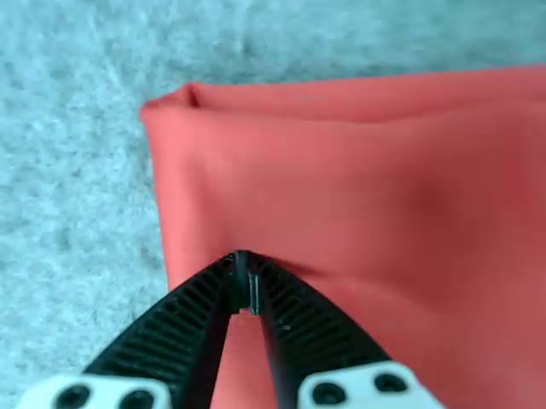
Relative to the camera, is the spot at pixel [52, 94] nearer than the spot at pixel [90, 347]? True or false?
True.
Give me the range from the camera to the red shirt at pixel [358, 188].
4.9 in.
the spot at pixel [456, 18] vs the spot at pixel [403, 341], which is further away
The spot at pixel [403, 341].
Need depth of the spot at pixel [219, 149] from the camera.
It's 4.7 in away.
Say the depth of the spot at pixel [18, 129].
About 4.7 in.
